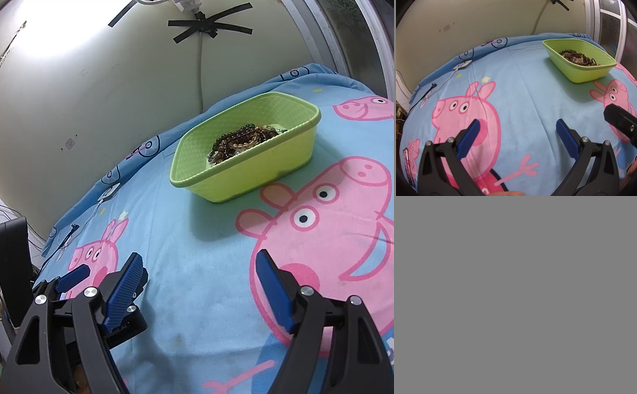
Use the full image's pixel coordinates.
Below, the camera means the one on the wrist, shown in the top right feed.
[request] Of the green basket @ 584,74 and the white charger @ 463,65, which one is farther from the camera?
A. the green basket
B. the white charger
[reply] B.
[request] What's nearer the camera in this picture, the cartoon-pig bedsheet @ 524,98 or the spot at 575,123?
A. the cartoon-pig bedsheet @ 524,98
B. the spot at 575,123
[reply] B.
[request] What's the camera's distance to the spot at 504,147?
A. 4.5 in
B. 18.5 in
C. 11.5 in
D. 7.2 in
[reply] A.
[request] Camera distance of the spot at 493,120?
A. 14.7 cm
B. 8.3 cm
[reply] A.
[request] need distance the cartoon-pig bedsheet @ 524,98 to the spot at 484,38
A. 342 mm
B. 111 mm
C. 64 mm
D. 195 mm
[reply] A.
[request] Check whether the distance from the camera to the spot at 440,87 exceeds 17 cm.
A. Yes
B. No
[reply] A.
